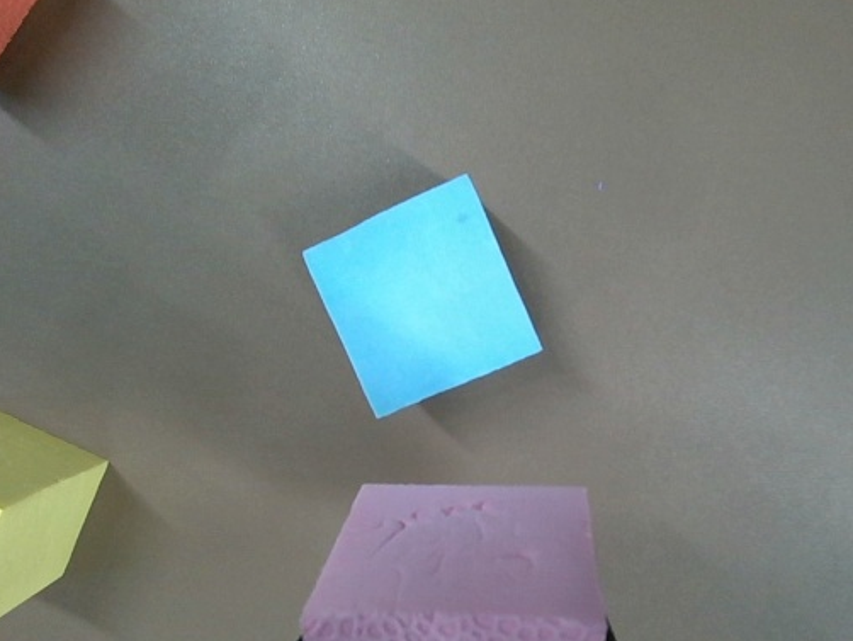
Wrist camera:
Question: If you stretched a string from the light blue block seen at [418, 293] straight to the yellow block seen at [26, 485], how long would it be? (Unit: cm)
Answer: 16.7

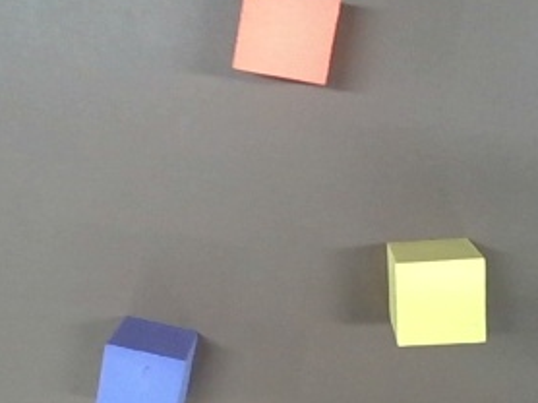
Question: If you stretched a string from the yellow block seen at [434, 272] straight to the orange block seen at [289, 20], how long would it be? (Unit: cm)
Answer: 19.4

